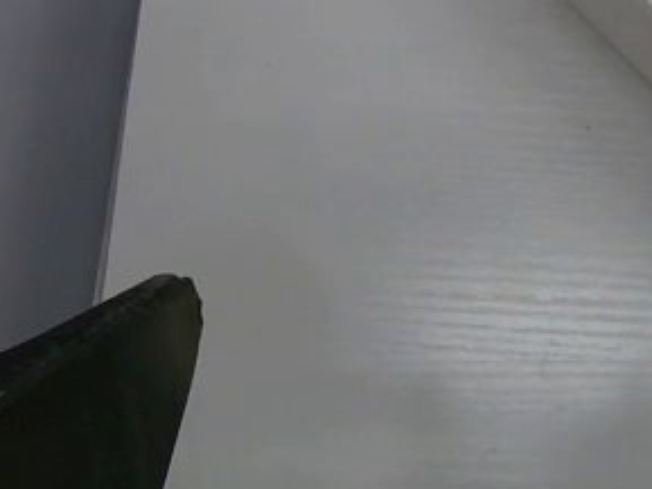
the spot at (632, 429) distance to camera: 25 centimeters.
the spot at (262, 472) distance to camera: 28 centimeters.
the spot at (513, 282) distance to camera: 26 centimeters.
